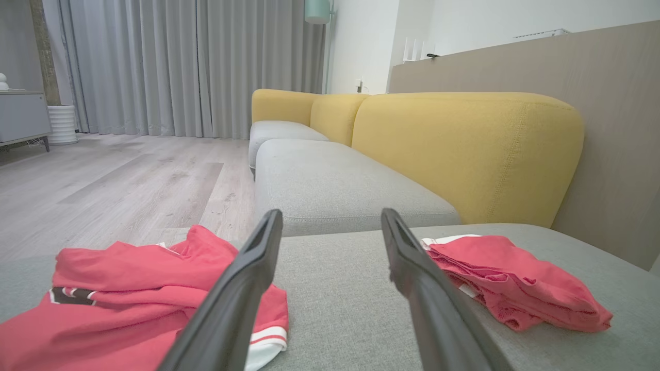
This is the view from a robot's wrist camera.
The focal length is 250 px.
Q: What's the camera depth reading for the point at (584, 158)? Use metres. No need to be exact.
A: That's 0.7 meters.
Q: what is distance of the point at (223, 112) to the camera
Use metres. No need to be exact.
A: Its depth is about 3.2 meters.
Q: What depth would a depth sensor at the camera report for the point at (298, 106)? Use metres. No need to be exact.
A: 2.6 meters or so.
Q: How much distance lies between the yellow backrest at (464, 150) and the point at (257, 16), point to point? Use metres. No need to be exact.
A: Looks like 3.3 meters.
